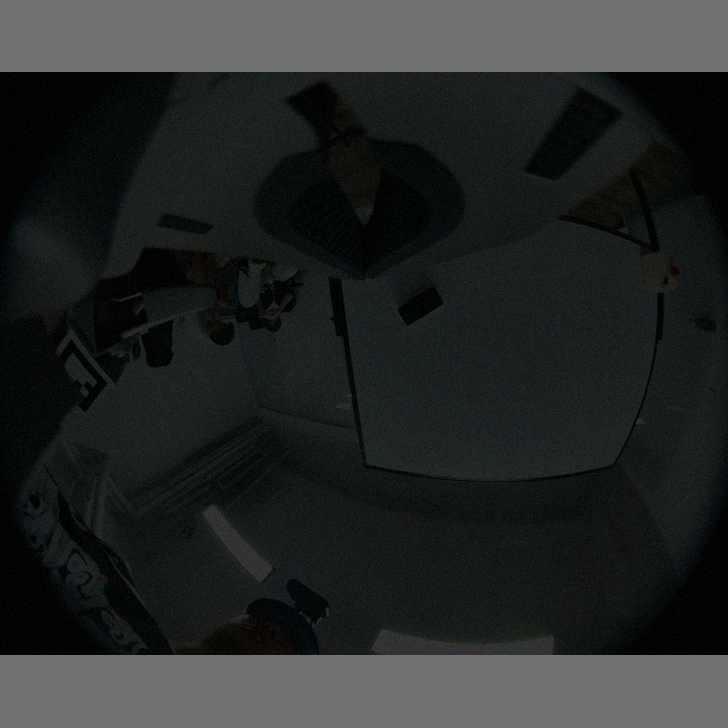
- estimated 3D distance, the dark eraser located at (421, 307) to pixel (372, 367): 23.7 centimetres.
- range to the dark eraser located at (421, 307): 40.6 centimetres.
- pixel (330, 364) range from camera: 206.6 centimetres.
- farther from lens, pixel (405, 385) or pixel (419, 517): Pixel (419, 517).
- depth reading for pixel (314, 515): 191.8 centimetres.
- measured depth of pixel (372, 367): 54.4 centimetres.
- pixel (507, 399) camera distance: 40.6 centimetres.
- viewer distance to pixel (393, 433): 58.8 centimetres.
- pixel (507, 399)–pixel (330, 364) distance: 185.8 centimetres.
